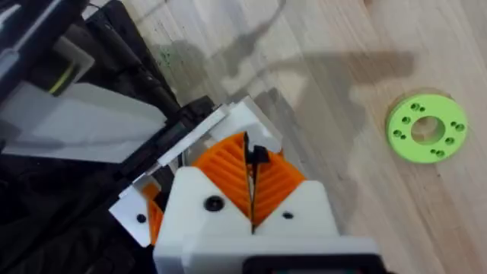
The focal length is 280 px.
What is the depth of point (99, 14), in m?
0.409
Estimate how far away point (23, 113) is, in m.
0.148
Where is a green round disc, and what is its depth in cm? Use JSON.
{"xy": [423, 107], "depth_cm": 33.9}
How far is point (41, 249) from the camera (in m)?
1.179
